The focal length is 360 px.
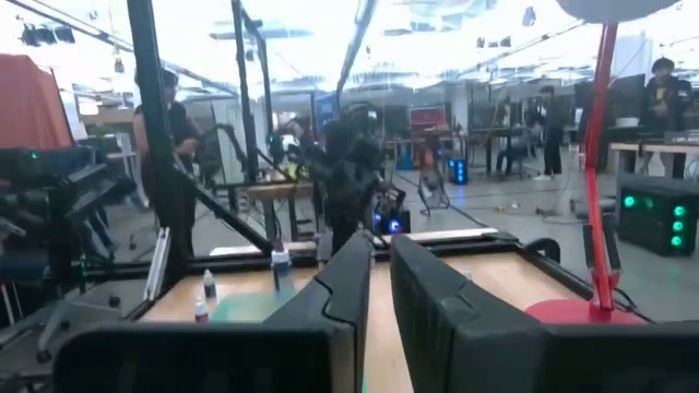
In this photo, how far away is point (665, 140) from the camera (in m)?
3.464

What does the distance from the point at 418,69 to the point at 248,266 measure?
4.709 m

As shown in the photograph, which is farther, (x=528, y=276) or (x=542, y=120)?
(x=542, y=120)

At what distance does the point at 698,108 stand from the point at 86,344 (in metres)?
5.013

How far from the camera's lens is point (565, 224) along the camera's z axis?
407.8 centimetres

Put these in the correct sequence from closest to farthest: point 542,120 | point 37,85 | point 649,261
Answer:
point 37,85 < point 649,261 < point 542,120

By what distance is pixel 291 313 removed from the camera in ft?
0.204

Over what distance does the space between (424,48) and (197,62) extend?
2907mm

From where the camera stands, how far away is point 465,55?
490.5 centimetres

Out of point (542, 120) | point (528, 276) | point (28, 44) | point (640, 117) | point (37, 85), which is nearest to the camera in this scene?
point (528, 276)

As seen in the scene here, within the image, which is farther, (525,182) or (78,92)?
(525,182)

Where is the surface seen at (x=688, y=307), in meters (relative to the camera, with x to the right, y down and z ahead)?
(2.166, 0.700, 2.237)

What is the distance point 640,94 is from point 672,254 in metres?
1.869

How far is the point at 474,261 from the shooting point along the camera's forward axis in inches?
28.63

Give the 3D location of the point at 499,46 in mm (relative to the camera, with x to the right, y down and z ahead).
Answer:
(2128, -2088, 4913)

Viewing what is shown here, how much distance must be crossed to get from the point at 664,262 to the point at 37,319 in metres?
4.594

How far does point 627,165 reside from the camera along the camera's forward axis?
3.898 metres

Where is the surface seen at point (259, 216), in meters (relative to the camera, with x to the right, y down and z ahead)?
(-0.541, 0.124, 2.219)

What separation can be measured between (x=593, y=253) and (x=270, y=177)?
2087mm

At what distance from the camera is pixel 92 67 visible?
3656 mm

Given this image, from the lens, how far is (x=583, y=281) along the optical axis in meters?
0.566

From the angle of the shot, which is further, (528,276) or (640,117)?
(640,117)

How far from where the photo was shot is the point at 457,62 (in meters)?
4.919
